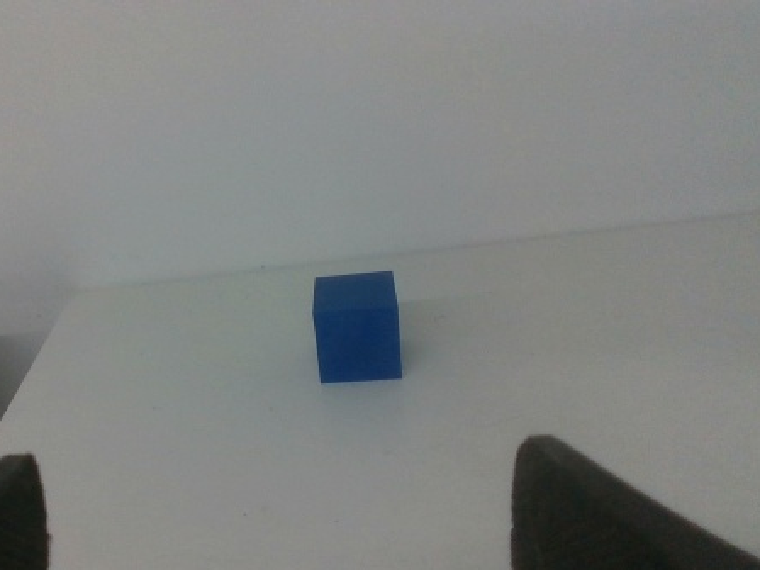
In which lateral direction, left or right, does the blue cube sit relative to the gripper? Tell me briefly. Confirmed: right.
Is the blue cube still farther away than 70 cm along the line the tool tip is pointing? No
